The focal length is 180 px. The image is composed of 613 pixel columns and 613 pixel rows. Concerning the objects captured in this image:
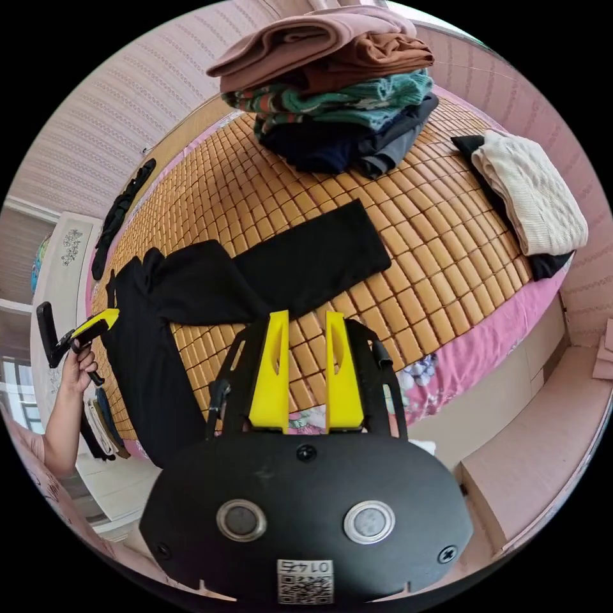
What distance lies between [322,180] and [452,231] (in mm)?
215

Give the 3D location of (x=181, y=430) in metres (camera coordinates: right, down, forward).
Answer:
(-0.285, 0.265, 0.294)

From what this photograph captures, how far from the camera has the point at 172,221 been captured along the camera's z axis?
0.37 meters

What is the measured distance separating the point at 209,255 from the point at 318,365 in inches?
10.68

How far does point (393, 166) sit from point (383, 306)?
21.9 cm

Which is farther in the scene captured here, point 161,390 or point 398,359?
point 161,390

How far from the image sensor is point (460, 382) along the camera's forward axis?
177 mm

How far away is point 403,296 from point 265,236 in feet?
0.72

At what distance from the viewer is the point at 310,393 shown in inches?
8.91

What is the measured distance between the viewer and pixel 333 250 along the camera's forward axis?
0.23 metres

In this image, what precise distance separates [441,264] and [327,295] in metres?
0.16

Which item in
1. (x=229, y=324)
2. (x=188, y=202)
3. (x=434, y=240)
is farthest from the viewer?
(x=188, y=202)

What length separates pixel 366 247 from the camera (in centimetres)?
21.9

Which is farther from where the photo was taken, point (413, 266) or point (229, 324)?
point (229, 324)

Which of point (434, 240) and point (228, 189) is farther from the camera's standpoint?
point (228, 189)

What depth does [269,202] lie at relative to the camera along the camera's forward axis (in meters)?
0.27

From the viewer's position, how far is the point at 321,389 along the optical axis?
0.22 m

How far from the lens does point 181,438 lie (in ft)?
0.97

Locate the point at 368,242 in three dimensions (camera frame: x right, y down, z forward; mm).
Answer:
(81, -92, 219)

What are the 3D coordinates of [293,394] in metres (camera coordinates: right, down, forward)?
(-0.019, 0.113, 0.233)

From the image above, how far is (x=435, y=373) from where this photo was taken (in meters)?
0.19

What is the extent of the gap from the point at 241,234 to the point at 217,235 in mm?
63

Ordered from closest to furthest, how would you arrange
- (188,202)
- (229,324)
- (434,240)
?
(434,240) → (229,324) → (188,202)
